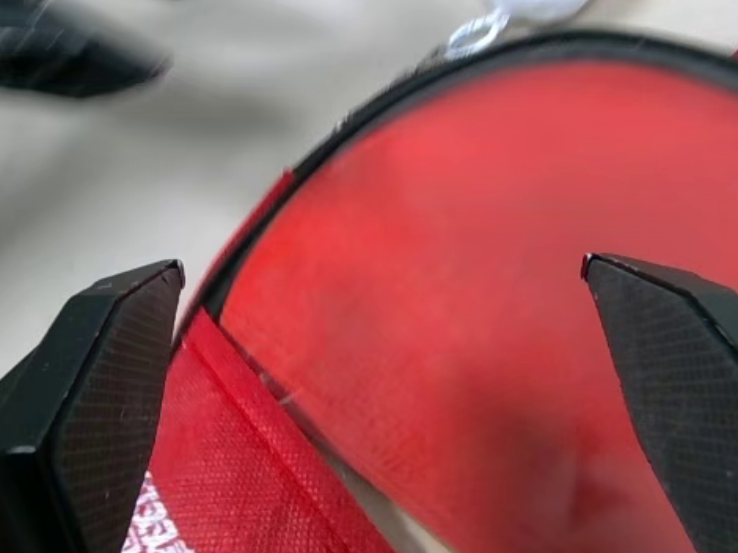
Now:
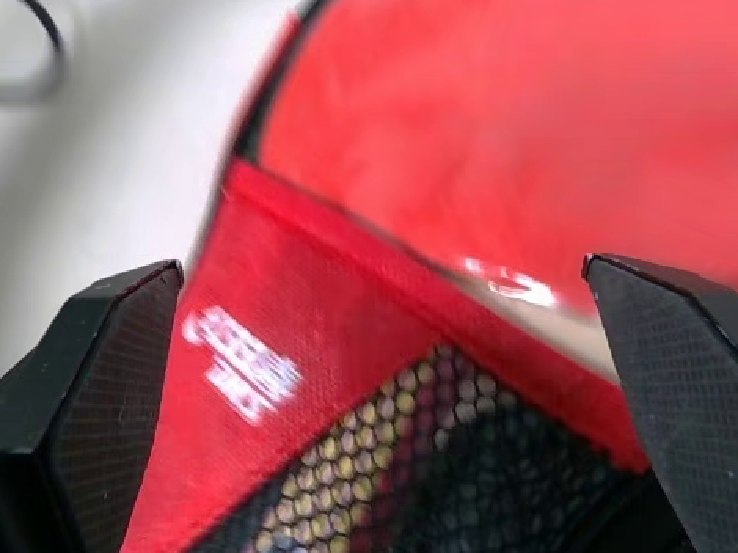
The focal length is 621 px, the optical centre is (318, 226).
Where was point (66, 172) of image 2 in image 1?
[41, 243]
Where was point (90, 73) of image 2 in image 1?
[87, 146]
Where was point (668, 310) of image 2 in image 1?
on the gripper
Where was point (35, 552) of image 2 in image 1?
on the gripper
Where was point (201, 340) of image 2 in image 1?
hidden
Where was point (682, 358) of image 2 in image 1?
on the gripper
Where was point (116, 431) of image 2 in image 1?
on the gripper
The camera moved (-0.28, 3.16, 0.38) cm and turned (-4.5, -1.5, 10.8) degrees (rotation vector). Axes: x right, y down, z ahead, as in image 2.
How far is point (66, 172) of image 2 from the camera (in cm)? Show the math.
Same point in image 1: (41, 243)
Lens distortion: small
With the camera's turn undone = (41, 243) rotated by (4.5, 1.5, -10.8) degrees = (64, 244)
Shift in y = 244 - 172 = 72 px
Pixels from centre = 244 - 226 = 18 px
Depth = (focal length * move down - pixels from centre * move ahead) / shift = (621 * 3.16 - 18 * 0.38) / 72 = (1962.36 - 6.84) / 72 = 1955.52 / 72 = 27.2 cm
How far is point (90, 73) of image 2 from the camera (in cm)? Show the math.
Same point in image 1: (87, 146)
Lens distortion: small
With the camera's turn undone = (87, 146) rotated by (4.5, 1.5, -10.8) degrees = (88, 141)
Shift in y = 141 - 73 = 68 px
Pixels from centre = 141 - 226 = -85 px
Depth = (focal length * move down - pixels from centre * move ahead) / shift = (621 * 3.16 - (-85) * 0.38) / 68 = (1962.36 - (-32.3)) / 68 = 1994.66 / 68 = 29.3 cm
